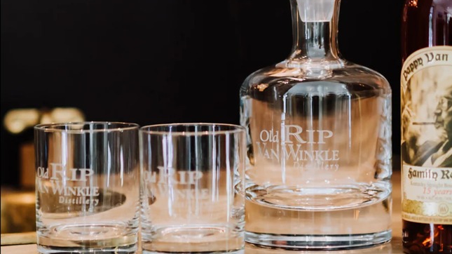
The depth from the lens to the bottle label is 92.9 centimetres.
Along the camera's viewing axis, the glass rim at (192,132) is 93.2 centimetres out.
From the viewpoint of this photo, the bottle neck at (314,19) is 100.9 centimetres away.
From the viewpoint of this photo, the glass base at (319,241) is 98.4 centimetres away.
